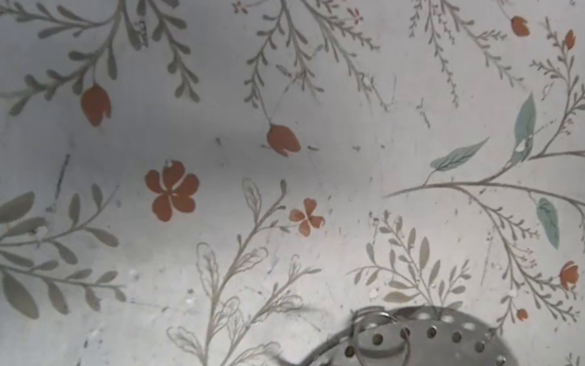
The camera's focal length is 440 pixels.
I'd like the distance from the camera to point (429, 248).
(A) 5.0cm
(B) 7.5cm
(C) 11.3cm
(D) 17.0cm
(D) 17.0cm

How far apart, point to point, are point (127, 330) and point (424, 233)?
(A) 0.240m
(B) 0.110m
(B) 0.110m

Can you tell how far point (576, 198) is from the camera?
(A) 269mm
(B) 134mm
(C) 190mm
(C) 190mm

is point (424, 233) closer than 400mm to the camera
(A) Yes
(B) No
(A) Yes

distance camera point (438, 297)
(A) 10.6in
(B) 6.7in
(B) 6.7in

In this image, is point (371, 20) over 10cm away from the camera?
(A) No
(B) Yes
(B) Yes

